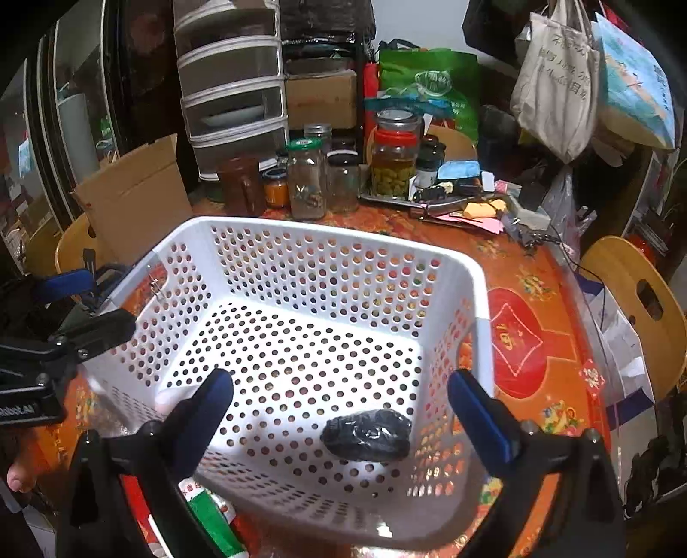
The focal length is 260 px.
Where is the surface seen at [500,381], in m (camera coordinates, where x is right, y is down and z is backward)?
(0.181, 0.097, -0.246)

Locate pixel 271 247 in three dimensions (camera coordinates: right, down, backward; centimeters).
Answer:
(-7.0, -4.9, -26.2)

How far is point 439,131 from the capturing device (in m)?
0.737

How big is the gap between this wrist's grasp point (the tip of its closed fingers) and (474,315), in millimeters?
96

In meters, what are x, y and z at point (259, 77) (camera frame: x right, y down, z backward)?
(-0.159, -0.434, -0.373)

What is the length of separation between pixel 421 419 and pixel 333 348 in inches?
4.65

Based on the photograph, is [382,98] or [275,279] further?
[382,98]

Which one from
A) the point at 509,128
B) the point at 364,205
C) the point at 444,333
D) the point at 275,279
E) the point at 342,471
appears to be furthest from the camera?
the point at 509,128

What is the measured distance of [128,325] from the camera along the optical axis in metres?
0.108

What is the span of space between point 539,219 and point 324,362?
0.555 m

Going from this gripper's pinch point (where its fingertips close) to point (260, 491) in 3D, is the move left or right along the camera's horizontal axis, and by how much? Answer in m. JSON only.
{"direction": "left", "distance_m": 0.047}

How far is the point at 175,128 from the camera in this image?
80.1 cm

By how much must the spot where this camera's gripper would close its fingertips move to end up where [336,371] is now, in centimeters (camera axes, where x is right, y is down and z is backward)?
(-0.4, 4.0, -12.8)

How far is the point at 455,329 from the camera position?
193 millimetres

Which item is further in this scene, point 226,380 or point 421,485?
point 421,485

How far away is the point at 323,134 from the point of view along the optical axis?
0.471 m

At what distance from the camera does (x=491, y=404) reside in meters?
0.078

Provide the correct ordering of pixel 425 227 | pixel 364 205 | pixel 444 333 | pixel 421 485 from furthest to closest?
pixel 364 205 > pixel 425 227 > pixel 444 333 > pixel 421 485

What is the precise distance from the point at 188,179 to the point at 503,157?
1095mm

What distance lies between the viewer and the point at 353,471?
189mm

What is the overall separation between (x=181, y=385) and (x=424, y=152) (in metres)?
0.600

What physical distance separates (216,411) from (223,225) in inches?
8.65

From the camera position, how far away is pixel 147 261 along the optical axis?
8.31 inches

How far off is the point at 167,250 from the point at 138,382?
0.471 feet

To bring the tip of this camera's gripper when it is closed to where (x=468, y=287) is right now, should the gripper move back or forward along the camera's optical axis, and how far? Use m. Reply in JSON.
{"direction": "forward", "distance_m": 0.054}

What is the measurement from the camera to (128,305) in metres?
0.195
